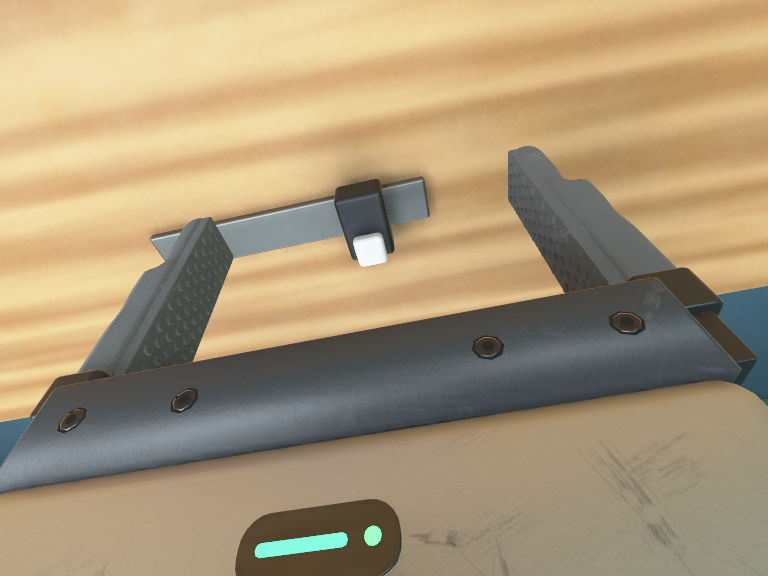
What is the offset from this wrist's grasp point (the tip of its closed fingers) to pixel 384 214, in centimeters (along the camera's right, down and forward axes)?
(0.9, -1.2, 7.7)

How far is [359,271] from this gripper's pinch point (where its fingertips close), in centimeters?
13.7

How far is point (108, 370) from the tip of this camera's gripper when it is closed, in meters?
0.09

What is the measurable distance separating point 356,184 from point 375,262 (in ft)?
0.15

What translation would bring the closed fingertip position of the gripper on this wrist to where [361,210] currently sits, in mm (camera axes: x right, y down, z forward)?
(-4, -14, 74)

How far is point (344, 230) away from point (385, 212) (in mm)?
27

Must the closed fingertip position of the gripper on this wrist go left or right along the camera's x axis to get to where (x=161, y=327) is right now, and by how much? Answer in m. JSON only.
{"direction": "left", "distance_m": 0.052}

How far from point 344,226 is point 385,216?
0.03 meters

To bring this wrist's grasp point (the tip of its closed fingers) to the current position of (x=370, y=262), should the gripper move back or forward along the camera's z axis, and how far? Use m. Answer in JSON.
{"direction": "forward", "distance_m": 0.088}

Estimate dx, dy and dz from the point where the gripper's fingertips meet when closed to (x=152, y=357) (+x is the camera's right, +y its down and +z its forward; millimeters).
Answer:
(-52, 49, -46)

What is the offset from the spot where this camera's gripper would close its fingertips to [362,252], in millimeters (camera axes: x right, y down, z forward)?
(-4, 10, 83)

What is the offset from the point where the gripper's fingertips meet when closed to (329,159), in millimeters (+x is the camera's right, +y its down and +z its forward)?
(-23, -45, 80)

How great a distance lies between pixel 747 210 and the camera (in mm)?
269

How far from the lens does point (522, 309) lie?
0.07 m

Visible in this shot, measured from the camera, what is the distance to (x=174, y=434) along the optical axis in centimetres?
6.1

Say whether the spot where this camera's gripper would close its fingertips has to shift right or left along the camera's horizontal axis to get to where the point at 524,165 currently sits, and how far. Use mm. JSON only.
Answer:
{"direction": "right", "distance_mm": 54}

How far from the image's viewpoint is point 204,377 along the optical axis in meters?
0.07

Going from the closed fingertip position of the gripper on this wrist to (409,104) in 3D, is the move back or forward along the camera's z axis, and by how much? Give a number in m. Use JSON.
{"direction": "forward", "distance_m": 0.063}

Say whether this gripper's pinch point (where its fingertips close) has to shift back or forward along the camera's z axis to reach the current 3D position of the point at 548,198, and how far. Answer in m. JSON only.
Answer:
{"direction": "back", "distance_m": 0.039}

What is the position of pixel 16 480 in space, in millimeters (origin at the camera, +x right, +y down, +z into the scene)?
(-57, 30, 60)
